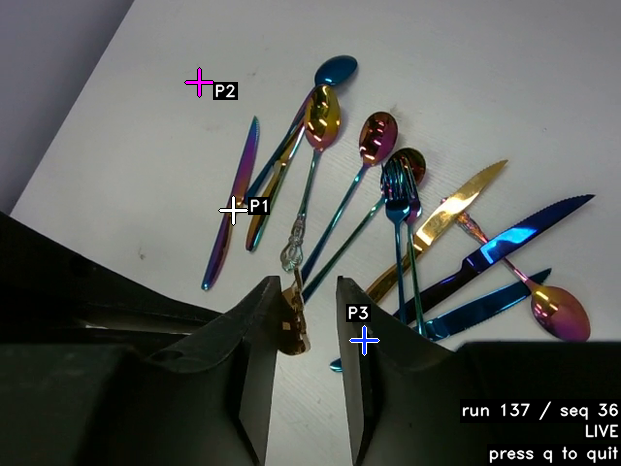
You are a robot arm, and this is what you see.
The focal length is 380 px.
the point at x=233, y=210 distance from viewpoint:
45 cm
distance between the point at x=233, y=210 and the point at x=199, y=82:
20 cm
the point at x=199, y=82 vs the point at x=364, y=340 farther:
the point at x=199, y=82
